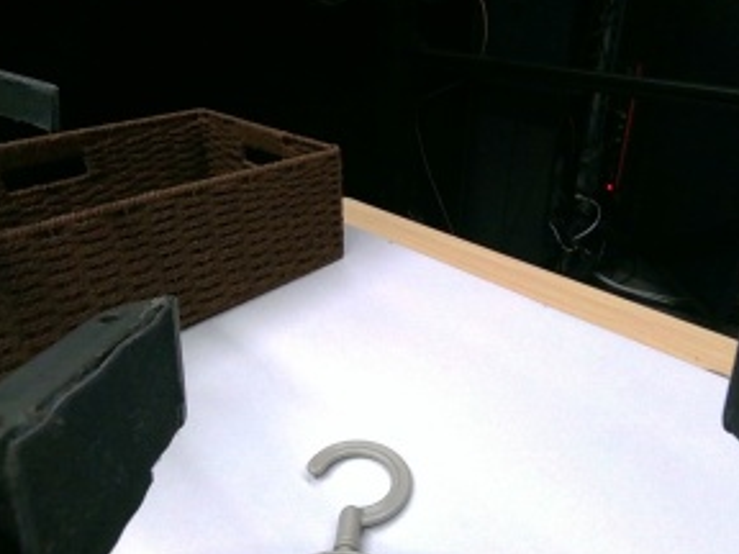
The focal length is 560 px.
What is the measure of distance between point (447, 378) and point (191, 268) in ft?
0.760

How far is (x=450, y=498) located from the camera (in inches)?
13.03

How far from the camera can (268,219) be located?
520 millimetres

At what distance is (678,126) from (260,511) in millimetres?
1513

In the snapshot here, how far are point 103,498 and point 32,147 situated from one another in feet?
2.048

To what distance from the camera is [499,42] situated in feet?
4.705

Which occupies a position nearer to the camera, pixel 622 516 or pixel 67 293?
pixel 622 516

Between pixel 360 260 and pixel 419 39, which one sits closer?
pixel 360 260

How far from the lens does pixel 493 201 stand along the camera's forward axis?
161.3 cm

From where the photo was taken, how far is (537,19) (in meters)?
1.347

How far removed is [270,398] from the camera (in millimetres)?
415

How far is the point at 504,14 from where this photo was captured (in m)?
1.397

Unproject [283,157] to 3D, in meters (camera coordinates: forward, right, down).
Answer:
(0.619, -0.094, -0.132)

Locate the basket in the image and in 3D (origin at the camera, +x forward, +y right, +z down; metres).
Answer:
[111,244], at (0.423, -0.191, -0.024)

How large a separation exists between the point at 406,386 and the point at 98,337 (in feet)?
1.182

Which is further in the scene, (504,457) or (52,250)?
(52,250)

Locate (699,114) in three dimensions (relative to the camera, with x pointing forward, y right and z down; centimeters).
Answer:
(137.4, 84.3, -41.7)

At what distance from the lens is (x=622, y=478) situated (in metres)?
0.336
